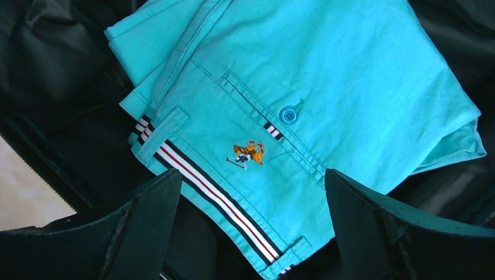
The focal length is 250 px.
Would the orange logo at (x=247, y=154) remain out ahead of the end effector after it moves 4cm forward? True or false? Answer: true
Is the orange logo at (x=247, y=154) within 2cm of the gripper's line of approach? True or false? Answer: false
